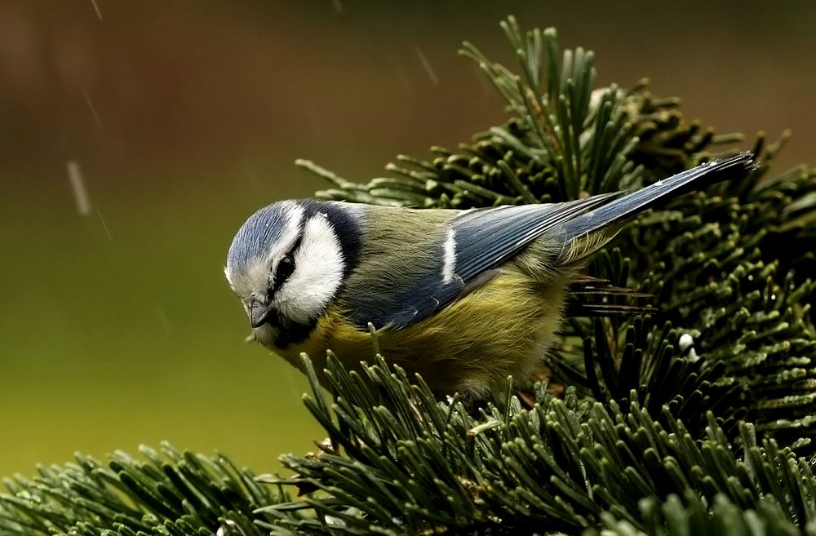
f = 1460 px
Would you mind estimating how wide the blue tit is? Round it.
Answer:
roughly 4cm
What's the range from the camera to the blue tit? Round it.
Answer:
roughly 32cm
